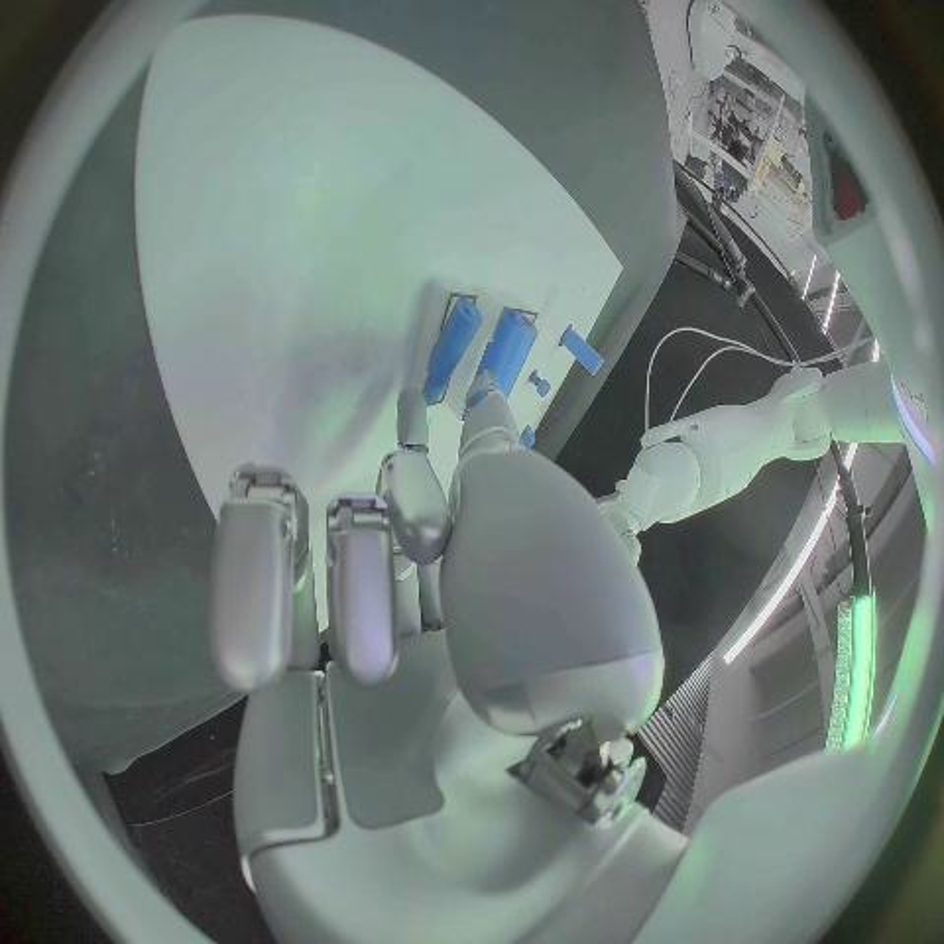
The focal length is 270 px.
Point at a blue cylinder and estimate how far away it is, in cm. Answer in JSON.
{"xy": [512, 339], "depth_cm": 13.9}
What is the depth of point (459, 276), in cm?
11.9
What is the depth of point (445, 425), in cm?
20.0
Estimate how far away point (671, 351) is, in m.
0.548
